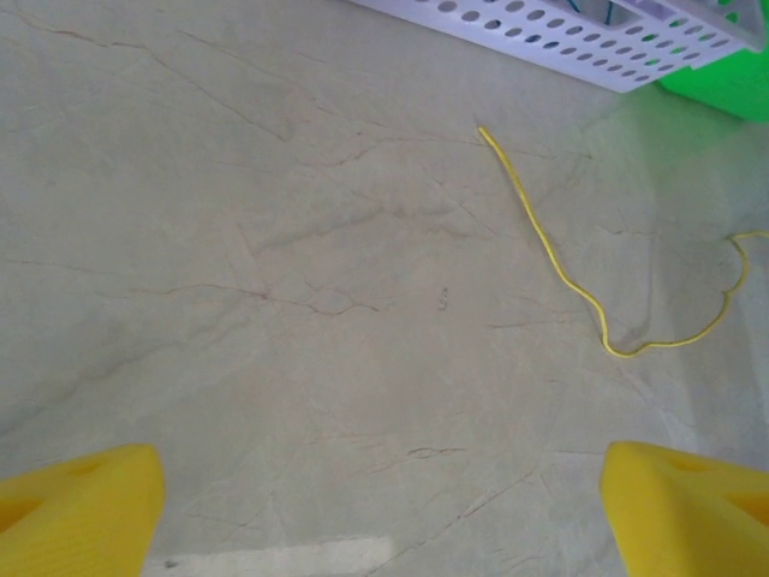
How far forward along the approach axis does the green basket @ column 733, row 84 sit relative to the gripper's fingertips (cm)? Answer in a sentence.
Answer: Looking down the gripper's axis, the fingertips are behind the green basket @ column 733, row 84 by 30.0 centimetres.
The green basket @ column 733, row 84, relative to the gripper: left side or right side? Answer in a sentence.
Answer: The lateral correction needed for the green basket @ column 733, row 84 is to the right.
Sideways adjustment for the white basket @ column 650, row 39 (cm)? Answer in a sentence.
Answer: The lateral move that lines the hand up with the white basket @ column 650, row 39 is 15.1 centimetres to the right.
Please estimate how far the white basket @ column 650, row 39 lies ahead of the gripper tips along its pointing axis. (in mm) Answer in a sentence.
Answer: The axial distance from the jaws to the white basket @ column 650, row 39 is 225 millimetres.
